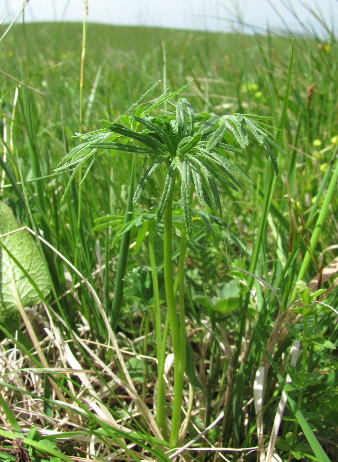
> who is bigger, the veined leaf at pixel <185, 195> or the plant stem at pixel <172, 324>?
the plant stem
> Quick question, how long is the hairy stem at pixel <159, 337> (cm)?
~12 cm
> What length does the leaf rosette have (cm)?
~10 cm
> I want to know how far the veined leaf at pixel <185, 195> is from the camera. [cm]
~25 cm
> the depth at the plant stem at pixel <172, 324> (cm)?
~29 cm
